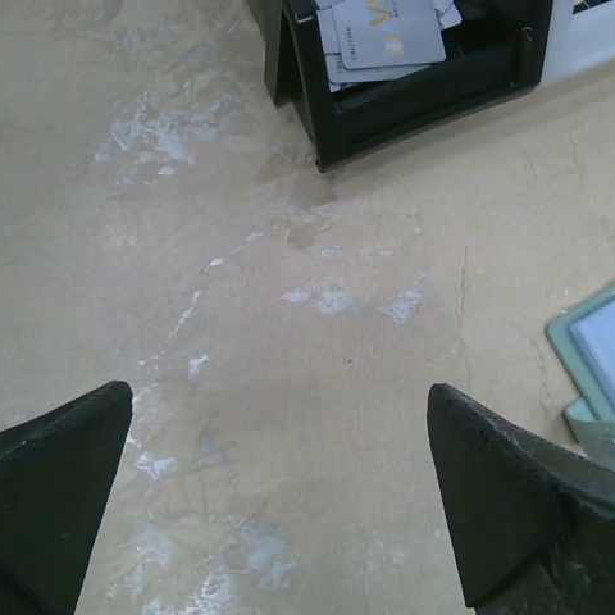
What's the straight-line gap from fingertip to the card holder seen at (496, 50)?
I'd put it at 19 centimetres.
